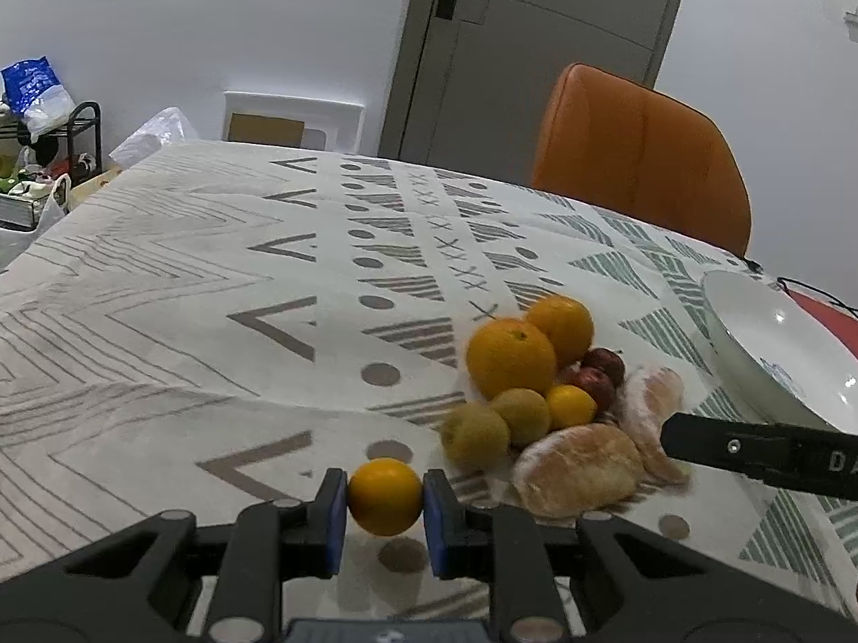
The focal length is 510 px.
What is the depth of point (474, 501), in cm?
19.4
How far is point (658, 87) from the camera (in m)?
1.43
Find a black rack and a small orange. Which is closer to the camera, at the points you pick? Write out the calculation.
Black rack: pixel (80, 122), depth ≈ 137.6 cm
Small orange: pixel (383, 491), depth ≈ 13.6 cm
Comparison: 13.6 < 137.6
Closer: small orange
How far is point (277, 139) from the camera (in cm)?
152.9
